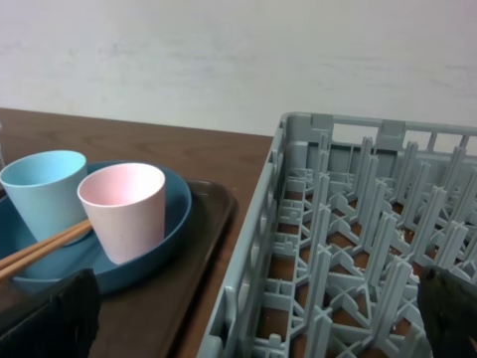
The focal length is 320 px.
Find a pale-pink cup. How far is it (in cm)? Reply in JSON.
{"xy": [122, 190], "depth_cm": 32.4}
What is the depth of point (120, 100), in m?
0.665
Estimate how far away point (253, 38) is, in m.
0.552
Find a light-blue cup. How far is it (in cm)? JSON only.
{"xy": [39, 190], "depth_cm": 28.7}
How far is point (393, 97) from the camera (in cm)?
54.5
